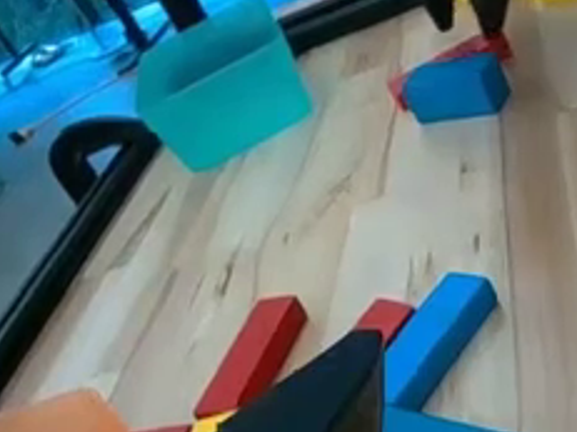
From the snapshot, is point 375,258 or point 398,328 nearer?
point 398,328

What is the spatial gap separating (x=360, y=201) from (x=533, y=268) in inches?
6.28

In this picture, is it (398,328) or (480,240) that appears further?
(480,240)

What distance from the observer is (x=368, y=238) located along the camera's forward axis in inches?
18.27

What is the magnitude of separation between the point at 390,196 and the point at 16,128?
4459mm

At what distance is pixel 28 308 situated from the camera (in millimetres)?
584

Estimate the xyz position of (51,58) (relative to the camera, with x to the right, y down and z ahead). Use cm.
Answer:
(-120.2, -82.0, 454.0)

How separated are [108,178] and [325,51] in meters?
0.230

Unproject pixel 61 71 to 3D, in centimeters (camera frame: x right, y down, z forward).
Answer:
(-115.9, -76.1, 456.7)

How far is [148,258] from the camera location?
1.950 feet

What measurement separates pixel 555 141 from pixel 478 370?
0.172 m

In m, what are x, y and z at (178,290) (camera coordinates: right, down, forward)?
(-0.066, 0.047, 0.530)

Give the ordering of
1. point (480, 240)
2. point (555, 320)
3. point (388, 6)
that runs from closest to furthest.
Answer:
1. point (555, 320)
2. point (480, 240)
3. point (388, 6)

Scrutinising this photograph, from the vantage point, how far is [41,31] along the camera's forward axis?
4.481 meters

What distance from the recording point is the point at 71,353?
1.755 feet

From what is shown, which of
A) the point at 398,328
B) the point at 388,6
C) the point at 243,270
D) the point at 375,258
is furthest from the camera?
the point at 388,6

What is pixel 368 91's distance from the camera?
2.111ft

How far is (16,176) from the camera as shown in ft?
14.154

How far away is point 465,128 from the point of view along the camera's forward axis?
513 millimetres

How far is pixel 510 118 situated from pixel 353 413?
1.442 feet

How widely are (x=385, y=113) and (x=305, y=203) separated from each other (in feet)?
0.346

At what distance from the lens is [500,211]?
0.416 m

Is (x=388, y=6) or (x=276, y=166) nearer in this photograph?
(x=276, y=166)
